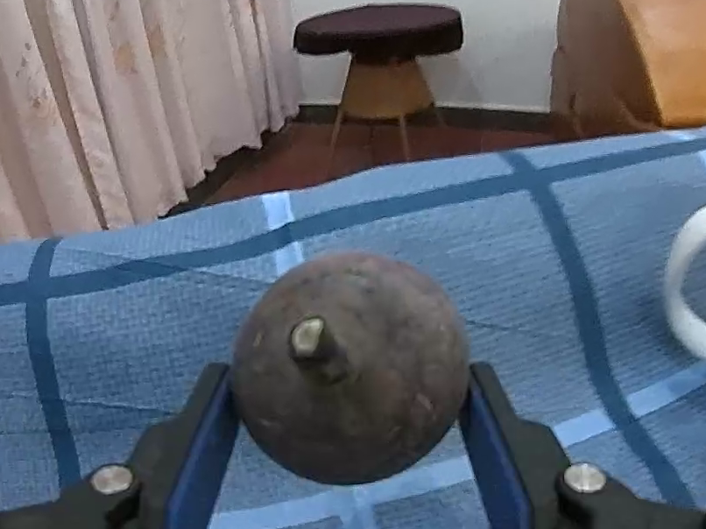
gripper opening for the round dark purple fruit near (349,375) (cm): 4
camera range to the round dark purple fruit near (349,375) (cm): 9
